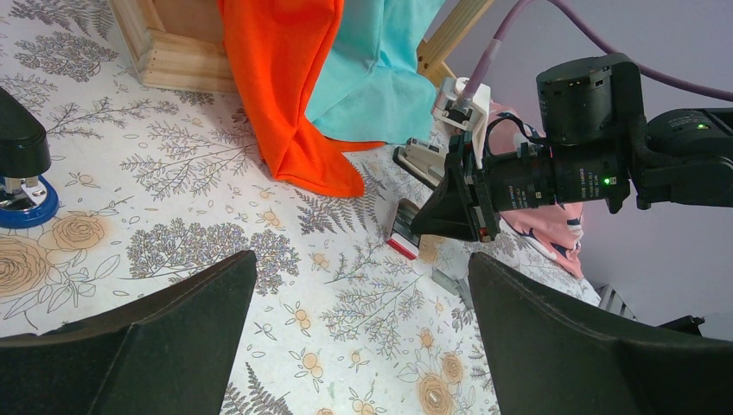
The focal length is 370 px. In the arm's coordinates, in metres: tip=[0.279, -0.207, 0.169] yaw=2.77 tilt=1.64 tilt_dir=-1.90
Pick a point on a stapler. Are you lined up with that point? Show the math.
Stapler: pixel (28, 198)
Spot straight below the gripper: (230, 380)
Gap right in the image ≈ -0.151 m
Gap up in the image ≈ 0.072 m
Image right, in the arm's axes = (cos(yaw), sin(yaw)) = (cos(2.77), sin(2.77)) = (-0.932, 0.363)
Image up, in the arm's axes = (-sin(yaw), cos(yaw)) = (-0.363, -0.932)
Move = gap right · image right + gap up · image up = -0.151 · (-0.932, 0.363) + 0.072 · (-0.363, -0.932) = (0.115, -0.122) m
Goal = tip + move = (0.279, -0.207) + (0.115, -0.122) = (0.394, -0.329) m
Length of the move = √(0.115² + (-0.122)²) = 0.168 m
Lined up (within 0.02 m)? 0.168 ≥ 0.02, so no
